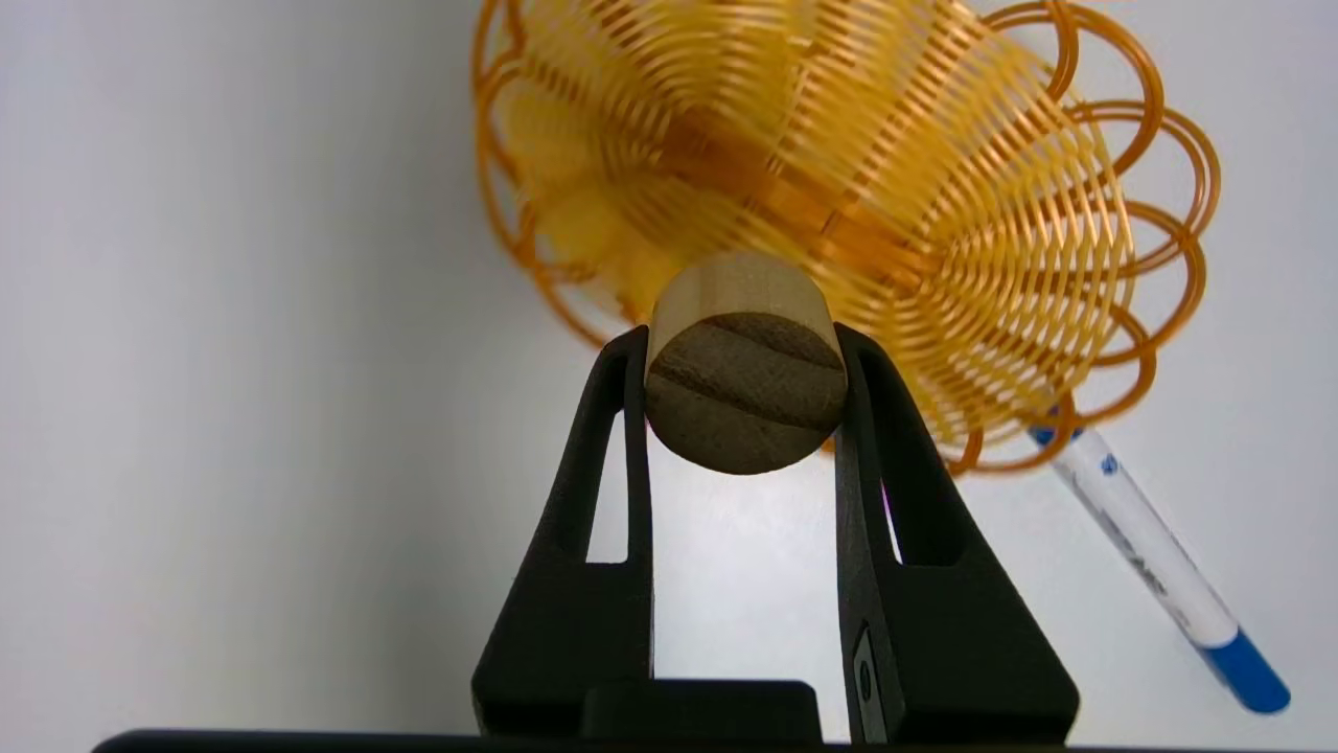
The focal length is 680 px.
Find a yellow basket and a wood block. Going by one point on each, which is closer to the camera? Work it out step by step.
Yellow basket: pixel (1004, 263), depth ≈ 18.1 cm
Wood block: pixel (745, 391), depth ≈ 10.0 cm
Compare the depths: 10.0 < 18.1
Answer: wood block
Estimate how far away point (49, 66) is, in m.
0.181
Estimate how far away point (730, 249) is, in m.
0.189
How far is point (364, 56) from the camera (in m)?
0.185
